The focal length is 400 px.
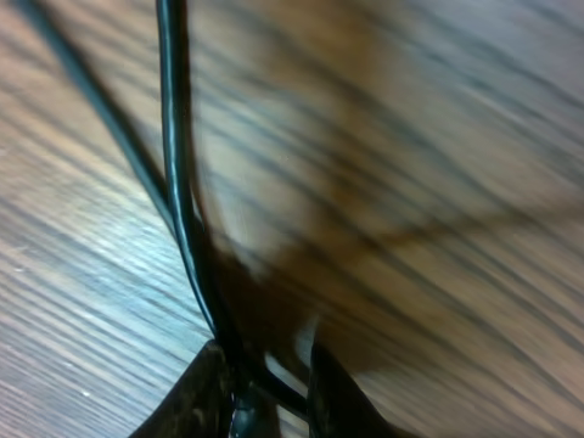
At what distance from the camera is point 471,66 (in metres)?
0.073

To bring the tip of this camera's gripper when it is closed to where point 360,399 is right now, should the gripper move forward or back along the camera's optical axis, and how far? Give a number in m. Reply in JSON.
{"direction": "back", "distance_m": 0.029}

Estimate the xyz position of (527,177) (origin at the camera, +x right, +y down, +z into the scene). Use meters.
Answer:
(0.047, -0.008, 0.079)

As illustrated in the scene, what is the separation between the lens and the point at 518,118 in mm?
76

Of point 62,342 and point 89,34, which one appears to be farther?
point 62,342

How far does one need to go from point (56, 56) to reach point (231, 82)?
37 mm

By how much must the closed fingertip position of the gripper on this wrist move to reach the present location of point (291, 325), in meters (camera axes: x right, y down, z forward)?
(0.004, -0.009, 0.001)

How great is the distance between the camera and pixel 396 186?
0.082 metres

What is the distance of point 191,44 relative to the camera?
0.249 ft

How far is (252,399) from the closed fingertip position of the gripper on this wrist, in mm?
17

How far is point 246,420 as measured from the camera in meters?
0.105

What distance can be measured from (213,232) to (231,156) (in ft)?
0.060

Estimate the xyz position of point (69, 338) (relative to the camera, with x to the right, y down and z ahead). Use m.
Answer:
(-0.060, 0.032, 0.104)

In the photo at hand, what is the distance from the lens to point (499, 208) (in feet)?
0.269

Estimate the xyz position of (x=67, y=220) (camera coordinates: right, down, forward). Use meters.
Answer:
(-0.053, 0.000, 0.091)

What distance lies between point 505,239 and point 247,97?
2.40 inches

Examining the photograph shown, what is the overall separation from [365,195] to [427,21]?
0.034 meters

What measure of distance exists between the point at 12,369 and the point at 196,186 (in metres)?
0.081

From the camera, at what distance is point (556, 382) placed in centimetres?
9.5

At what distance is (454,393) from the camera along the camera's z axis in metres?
0.099

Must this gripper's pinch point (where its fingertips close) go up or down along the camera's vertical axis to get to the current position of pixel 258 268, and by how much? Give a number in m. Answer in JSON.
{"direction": "up", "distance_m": 0.023}

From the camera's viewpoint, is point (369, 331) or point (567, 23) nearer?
point (567, 23)

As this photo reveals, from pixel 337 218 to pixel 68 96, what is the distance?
0.063 m

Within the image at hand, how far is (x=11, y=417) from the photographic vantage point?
0.382ft

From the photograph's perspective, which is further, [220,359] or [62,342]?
[62,342]
